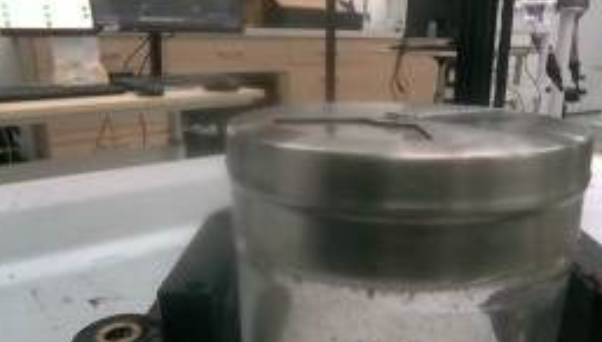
What's the distance to the jar at [408, 277] from the camera position?
[A] 5.9 centimetres
[B] 2.8 centimetres
Answer: [A]
depth check: the surface at [66, 50] vs the surface at [108, 146], which is farther
[A] the surface at [108, 146]
[B] the surface at [66, 50]
Answer: [A]
With the surface at [190, 265] as zero, what's the depth of the surface at [193, 174]?
[A] 80.3 centimetres
[B] 37.1 centimetres
Answer: [B]
How far is it from the surface at [546, 322] over to the jar at [408, 277]?
[A] 0.7 centimetres
[B] 2.5 centimetres
[C] 4.7 centimetres
[D] 1.4 centimetres
Answer: [B]
Depth estimate for the surface at [364, 284], please.
[A] 26.3 centimetres
[B] 12.6 centimetres
[C] 6.0 centimetres
[D] 54.9 centimetres
Answer: [C]
How far is the surface at [108, 146] from the surface at [258, 263]?
[A] 276.7 centimetres
[B] 458.4 centimetres
Answer: [A]
